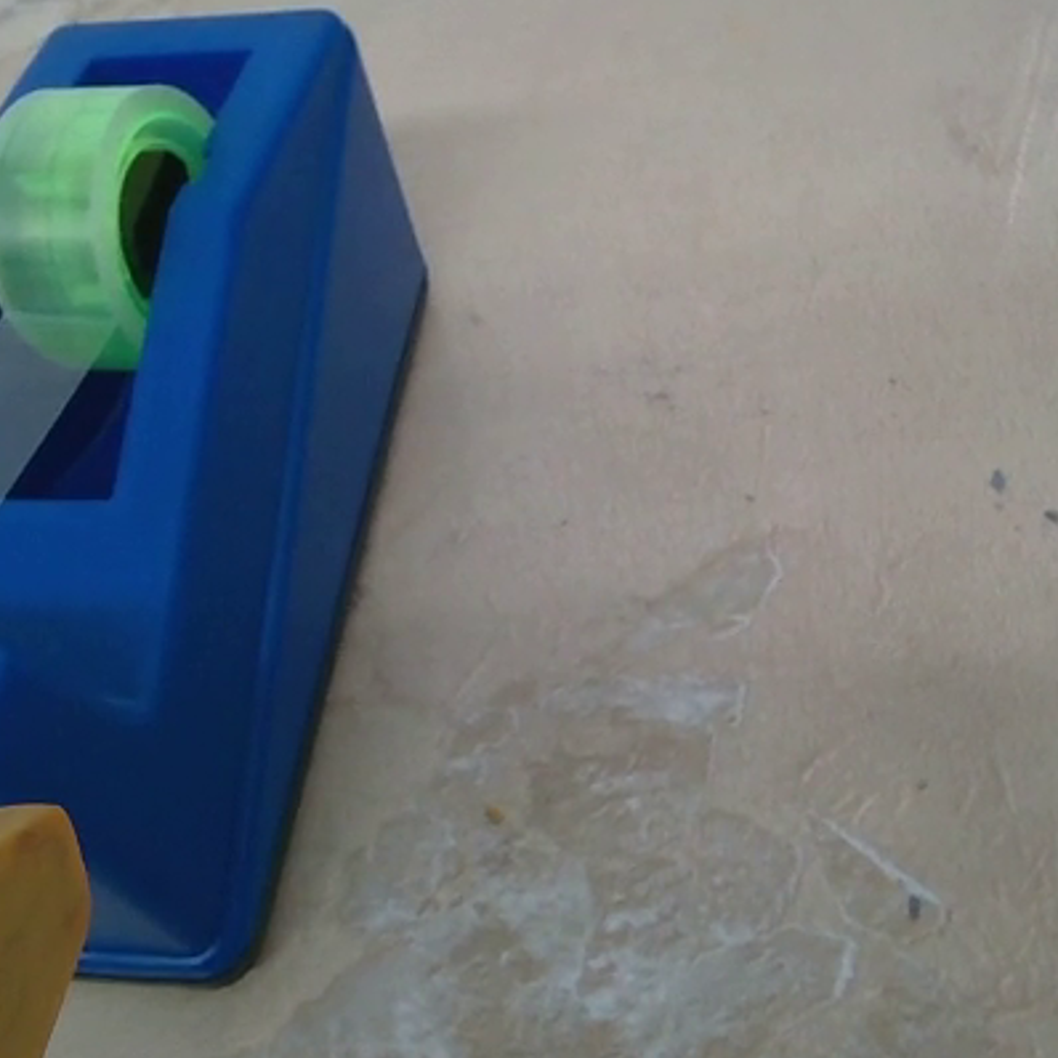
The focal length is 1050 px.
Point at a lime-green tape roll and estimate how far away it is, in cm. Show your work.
Location: (83, 168)
Opposite edges: (32, 341), (115, 89)
Size in the image = sqrt((115 - 32)**2 + (341 - 89)**2) = 265 px
Physical size ~ 3.9 cm
Depth = focal length * physical size / size in the image = 1050 * 3.9 / 265 = 15.5 cm
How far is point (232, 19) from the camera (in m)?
0.187
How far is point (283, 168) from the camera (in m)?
0.164
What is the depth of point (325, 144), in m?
0.178
